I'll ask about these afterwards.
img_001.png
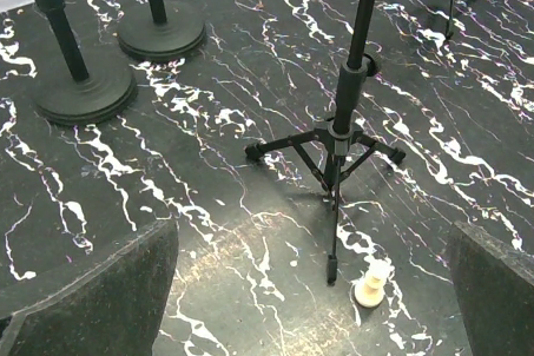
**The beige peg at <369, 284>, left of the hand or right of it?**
Right.

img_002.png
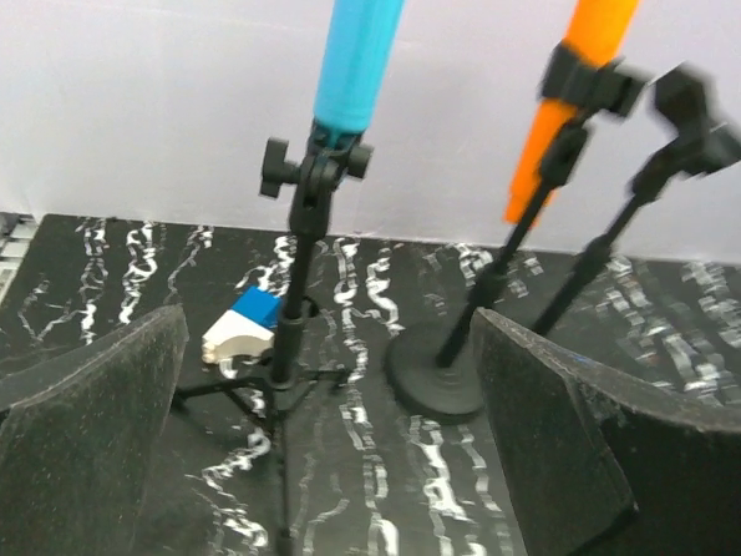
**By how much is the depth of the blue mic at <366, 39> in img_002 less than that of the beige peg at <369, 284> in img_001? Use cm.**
14.7 cm.

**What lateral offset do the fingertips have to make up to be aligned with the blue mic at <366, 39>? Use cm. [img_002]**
Right by 1.7 cm.

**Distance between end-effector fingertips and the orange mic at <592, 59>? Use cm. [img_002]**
Around 26.4 cm.

